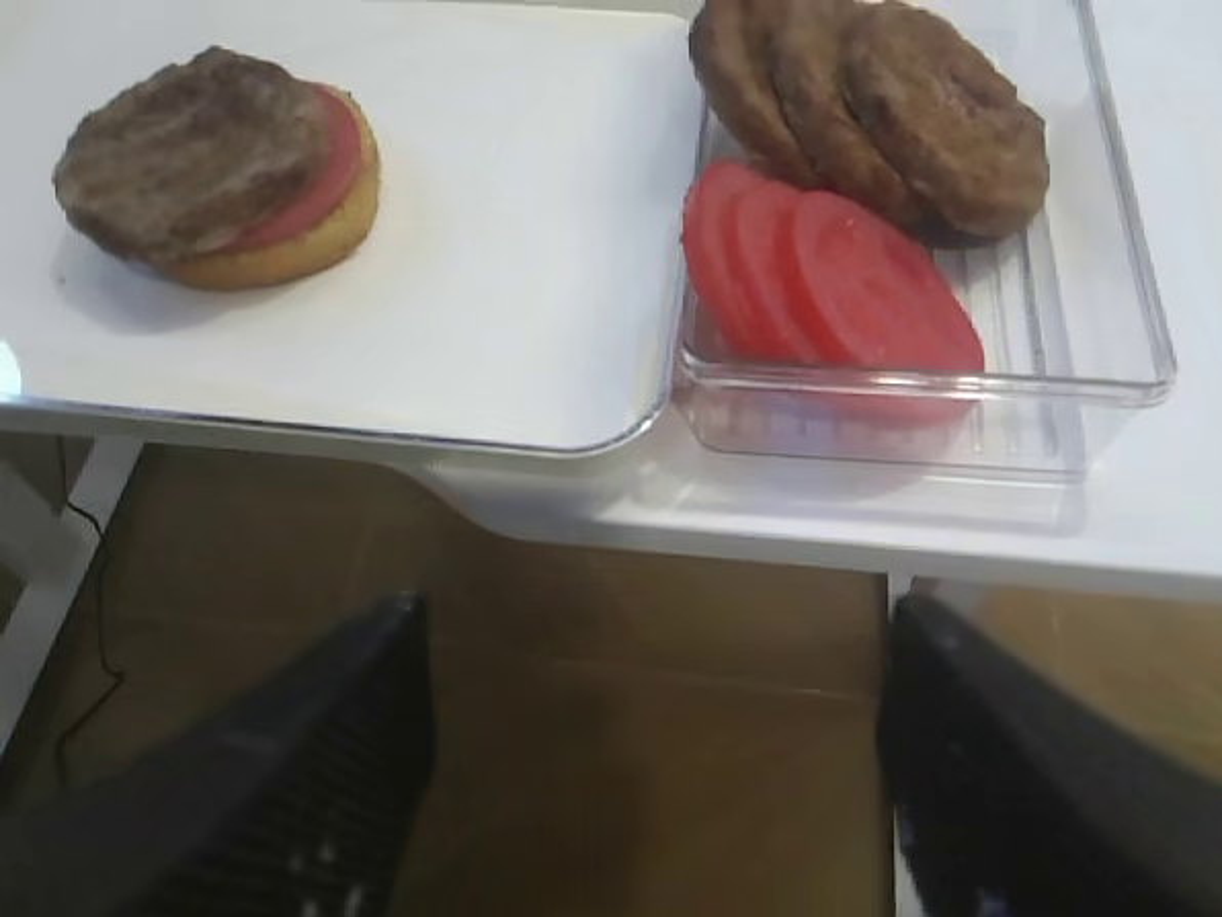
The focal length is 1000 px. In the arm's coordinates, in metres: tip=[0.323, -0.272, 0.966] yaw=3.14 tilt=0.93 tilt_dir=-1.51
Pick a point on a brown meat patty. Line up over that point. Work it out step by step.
Brown meat patty: at (931, 101)
Spot straight below the gripper: (703, 877)
Offset right in the picture ≈ 0.081 m
Offset up in the picture ≈ 0.224 m
Picture right, in the arm's axes = (cos(yaw), sin(yaw)) = (cos(3.14), sin(3.14)) = (-1.000, 0.002)
Picture up, in the arm's axes = (-sin(yaw), cos(yaw)) = (-0.002, -1.000)
Move = offset right × picture right + offset up × picture up = 0.081 × (-1.000, 0.002) + 0.224 × (-0.002, -1.000) = (-0.081, -0.224) m
New position = tip + move = (0.323, -0.272) + (-0.081, -0.224) = (0.242, -0.496) m
Length of the move = √((-0.081)² + (-0.224)²) = 0.238 m
Lined up before moving (within 0.02 m)? 0.238 ≥ 0.02, so no
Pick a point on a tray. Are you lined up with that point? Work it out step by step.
Tray: at (1063, 306)
Spot straight below the gripper: (703, 877)
Offset right in the picture ≈ 0.127 m
Offset up in the picture ≈ 0.181 m
Picture right, in the arm's axes = (cos(yaw), sin(yaw)) = (cos(3.14), sin(3.14)) = (-1.000, 0.002)
Picture up, in the arm's axes = (-sin(yaw), cos(yaw)) = (-0.002, -1.000)
Move = offset right × picture right + offset up × picture up = 0.127 × (-1.000, 0.002) + 0.181 × (-0.002, -1.000) = (-0.127, -0.181) m
New position = tip + move = (0.323, -0.272) + (-0.127, -0.181) = (0.196, -0.453) m
Length of the move = √((-0.127)² + (-0.181)²) = 0.221 m
Lined up (within 0.02 m)? 0.221 ≥ 0.02, so no
